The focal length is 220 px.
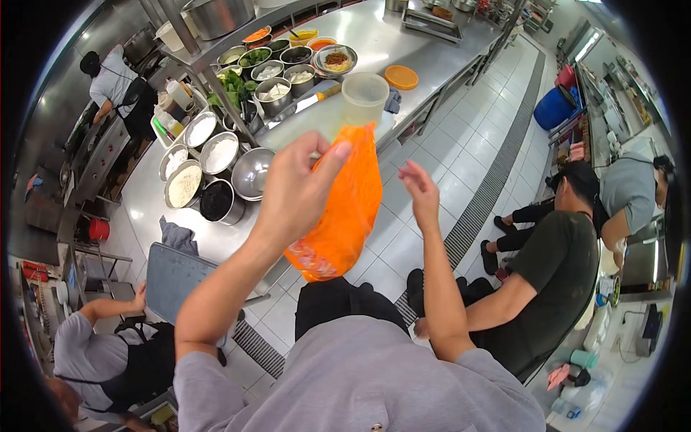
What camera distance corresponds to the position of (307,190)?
196mm

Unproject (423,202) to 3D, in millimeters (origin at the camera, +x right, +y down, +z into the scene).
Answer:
(164, -48, 441)

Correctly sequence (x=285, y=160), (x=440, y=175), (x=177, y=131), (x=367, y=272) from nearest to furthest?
(x=285, y=160) → (x=177, y=131) → (x=367, y=272) → (x=440, y=175)

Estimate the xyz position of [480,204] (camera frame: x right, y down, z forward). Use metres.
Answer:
(1.135, -0.182, 1.601)

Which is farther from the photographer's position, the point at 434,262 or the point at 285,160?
the point at 434,262

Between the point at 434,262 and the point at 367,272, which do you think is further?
the point at 367,272

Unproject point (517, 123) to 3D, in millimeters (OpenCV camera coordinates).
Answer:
(1994, -1175, 1759)

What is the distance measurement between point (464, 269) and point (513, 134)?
167.4 centimetres

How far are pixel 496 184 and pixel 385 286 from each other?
4.458ft

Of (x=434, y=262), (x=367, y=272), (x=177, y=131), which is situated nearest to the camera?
(x=434, y=262)

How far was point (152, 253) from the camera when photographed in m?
0.522

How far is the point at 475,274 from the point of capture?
1.448 metres

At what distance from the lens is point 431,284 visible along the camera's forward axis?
0.426 m

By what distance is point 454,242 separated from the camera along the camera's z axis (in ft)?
5.051

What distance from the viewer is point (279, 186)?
0.196 meters

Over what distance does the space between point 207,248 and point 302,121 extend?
56.9 cm

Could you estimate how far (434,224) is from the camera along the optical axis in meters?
0.438

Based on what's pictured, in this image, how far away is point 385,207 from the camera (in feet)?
4.834

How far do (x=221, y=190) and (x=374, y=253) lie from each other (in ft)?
3.677

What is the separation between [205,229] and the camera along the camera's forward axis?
691 millimetres

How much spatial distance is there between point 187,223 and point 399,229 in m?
1.321

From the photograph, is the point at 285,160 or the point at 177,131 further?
the point at 177,131

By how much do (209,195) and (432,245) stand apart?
23.46 inches
